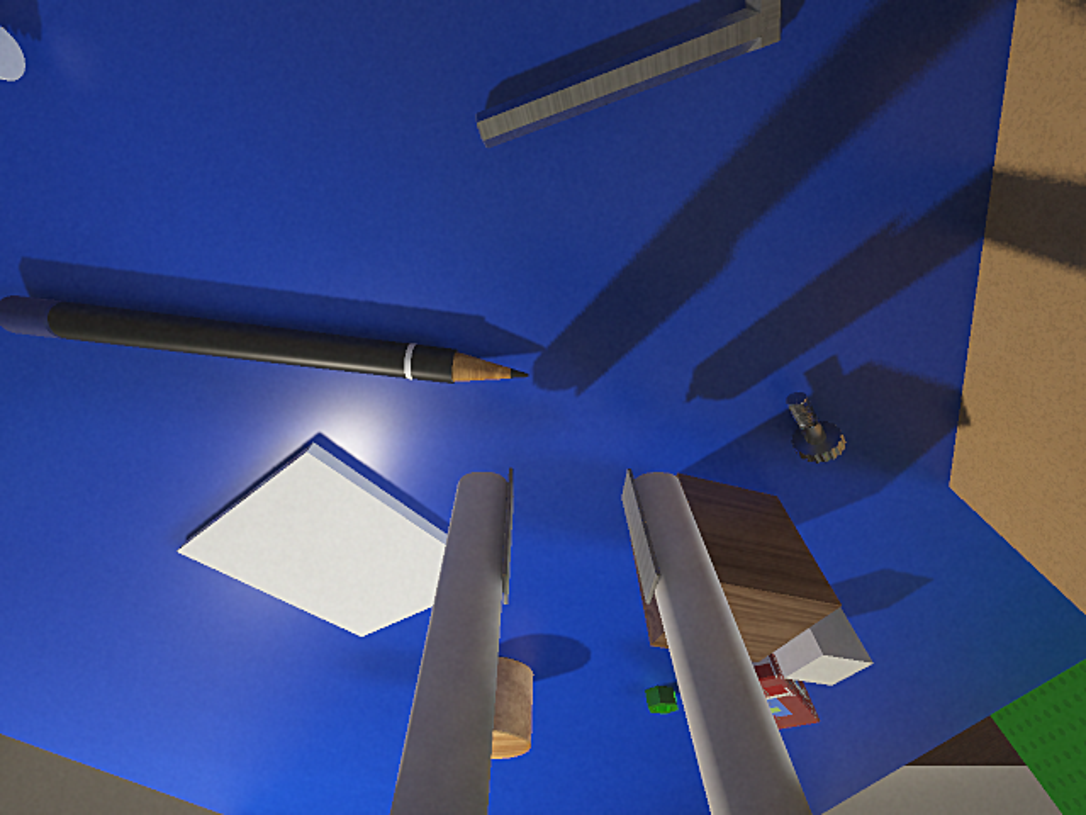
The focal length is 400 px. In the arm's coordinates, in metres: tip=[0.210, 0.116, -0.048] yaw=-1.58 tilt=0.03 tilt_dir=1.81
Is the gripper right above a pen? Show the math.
Pen: pixel (243, 342)
Spot straight below the gripper: (566, 438)
Offset right in the picture ≈ -0.076 m
Offset up in the picture ≈ 0.032 m
Picture right, in the arm's axes = (cos(yaw), sin(yaw)) = (cos(-1.58), sin(-1.58)) = (-0.009, -1.000)
Picture up, in the arm's axes = (-sin(yaw), cos(yaw)) = (1.000, -0.009)
Move = offset right · picture right + offset up · picture up = -0.076 · (-0.009, -1.000) + 0.032 · (1.000, -0.009) = (0.033, 0.076) m
New position = tip + move = (0.210, 0.116) + (0.033, 0.076) = (0.243, 0.192) m
Length of the move = √(0.033² + 0.076²) = 0.083 m
Lined up (within 0.02 m)? 0.083 ≥ 0.02, so no
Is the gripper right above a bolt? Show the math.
Bolt: pixel (813, 437)
Spot straight below the gripper: (566, 438)
Offset right in the picture ≈ 0.065 m
Offset up in the picture ≈ 0.010 m
Picture right, in the arm's axes = (cos(yaw), sin(yaw)) = (cos(-1.58), sin(-1.58)) = (-0.009, -1.000)
Picture up, in the arm's axes = (-sin(yaw), cos(yaw)) = (1.000, -0.009)
Move = offset right · picture right + offset up · picture up = 0.065 · (-0.009, -1.000) + 0.010 · (1.000, -0.009) = (0.009, -0.065) m
New position = tip + move = (0.210, 0.116) + (0.009, -0.065) = (0.219, 0.051) m
Length of the move = √(0.009² + (-0.065)²) = 0.066 m
Lined up (within 0.02 m)? 0.066 ≥ 0.02, so no
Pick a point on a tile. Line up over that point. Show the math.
Tile: pixel (326, 545)
Spot straight below the gripper: (566, 438)
Offset right in the picture ≈ -0.085 m
Offset up in the picture ≈ -0.052 m
Picture right, in the arm's axes = (cos(yaw), sin(yaw)) = (cos(-1.58), sin(-1.58)) = (-0.009, -1.000)
Picture up, in the arm's axes = (-sin(yaw), cos(yaw)) = (1.000, -0.009)
Move = offset right · picture right + offset up · picture up = -0.085 · (-0.009, -1.000) + (-0.052) · (1.000, -0.009) = (-0.051, 0.085) m
New position = tip + move = (0.210, 0.116) + (-0.051, 0.085) = (0.159, 0.201) m
Length of the move = √((-0.051)² + 0.085²) = 0.099 m
Lined up before moving (within 0.02 m)? 0.099 ≥ 0.02, so no
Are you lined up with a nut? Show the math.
Nut: pixel (660, 696)
Spot straight below the gripper: (566, 438)
Offset right in the picture ≈ 0.065 m
Offset up in the picture ≈ -0.184 m
Picture right, in the arm's axes = (cos(yaw), sin(yaw)) = (cos(-1.58), sin(-1.58)) = (-0.009, -1.000)
Picture up, in the arm's axes = (-sin(yaw), cos(yaw)) = (1.000, -0.009)
Move = offset right · picture right + offset up · picture up = 0.065 · (-0.009, -1.000) + (-0.184) · (1.000, -0.009) = (-0.185, -0.063) m
New position = tip + move = (0.210, 0.116) + (-0.185, -0.063) = (0.025, 0.053) m
Length of the move = √((-0.185)² + (-0.063)²) = 0.195 m
Lined up (within 0.02 m)? 0.195 ≥ 0.02, so no
